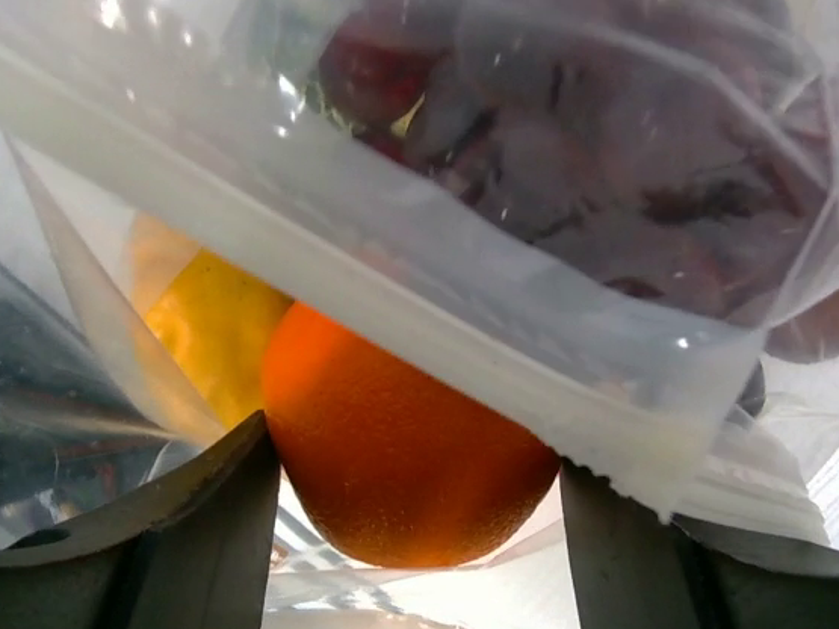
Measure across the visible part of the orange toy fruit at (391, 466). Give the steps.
Physical size ~ 5.9 cm
Edge pixels: (263, 394), (511, 534)
Apparent size = sqrt((511 - 263)**2 + (534 - 394)**2) = 285 px
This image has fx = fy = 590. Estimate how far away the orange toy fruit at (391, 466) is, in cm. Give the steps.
Distance = focal length * physical size / apparent size = 590 * 5.9 / 285 = 12.2 cm
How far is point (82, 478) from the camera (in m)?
0.348
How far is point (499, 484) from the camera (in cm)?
11.6
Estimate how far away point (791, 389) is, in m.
0.203
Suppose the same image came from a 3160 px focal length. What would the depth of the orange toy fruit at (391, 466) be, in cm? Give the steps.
Distance = focal length * physical size / apparent size = 3160 * 5.9 / 285 = 65.4 cm
